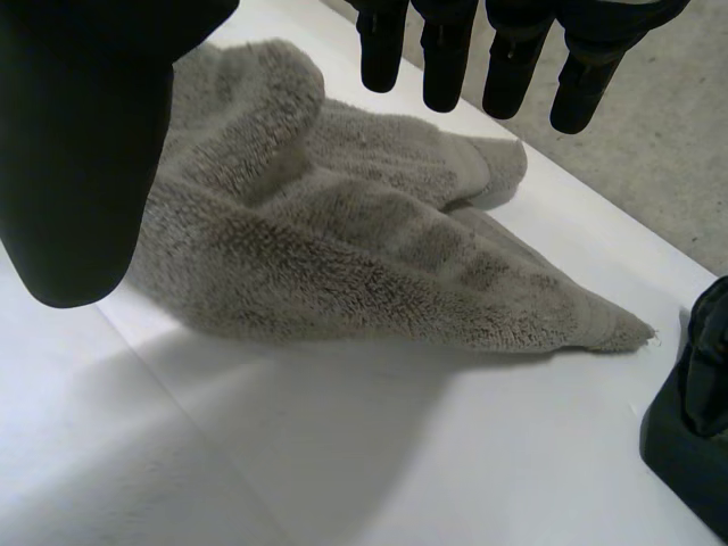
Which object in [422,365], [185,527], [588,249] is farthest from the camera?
[588,249]

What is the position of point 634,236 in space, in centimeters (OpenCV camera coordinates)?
(29.1, -3.5, 47.3)

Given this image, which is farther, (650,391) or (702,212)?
(702,212)

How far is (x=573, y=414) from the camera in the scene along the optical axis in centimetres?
20.6

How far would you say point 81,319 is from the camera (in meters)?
0.151

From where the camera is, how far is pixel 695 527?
0.189 m

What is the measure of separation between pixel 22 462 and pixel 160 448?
3.5cm

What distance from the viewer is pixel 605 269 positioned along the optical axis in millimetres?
361

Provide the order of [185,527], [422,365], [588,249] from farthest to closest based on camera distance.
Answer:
1. [588,249]
2. [422,365]
3. [185,527]

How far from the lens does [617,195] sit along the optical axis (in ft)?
1.738

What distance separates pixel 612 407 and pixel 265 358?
0.175 m

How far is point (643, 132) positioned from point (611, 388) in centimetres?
38.6

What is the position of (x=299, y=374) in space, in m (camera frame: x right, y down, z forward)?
(-0.022, 0.039, 0.167)

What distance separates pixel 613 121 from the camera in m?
0.505

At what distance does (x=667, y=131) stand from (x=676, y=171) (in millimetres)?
45

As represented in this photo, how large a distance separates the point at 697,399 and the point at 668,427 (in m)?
0.036

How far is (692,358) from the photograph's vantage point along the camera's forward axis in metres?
0.264

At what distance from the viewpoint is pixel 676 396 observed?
9.56 inches

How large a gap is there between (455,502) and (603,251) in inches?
12.16

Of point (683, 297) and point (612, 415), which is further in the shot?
point (683, 297)

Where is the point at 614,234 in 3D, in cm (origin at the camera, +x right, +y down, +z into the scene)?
(25.4, -3.4, 44.4)

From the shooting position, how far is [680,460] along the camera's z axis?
20.1cm

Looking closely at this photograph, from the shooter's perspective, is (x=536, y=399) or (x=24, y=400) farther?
(x=536, y=399)
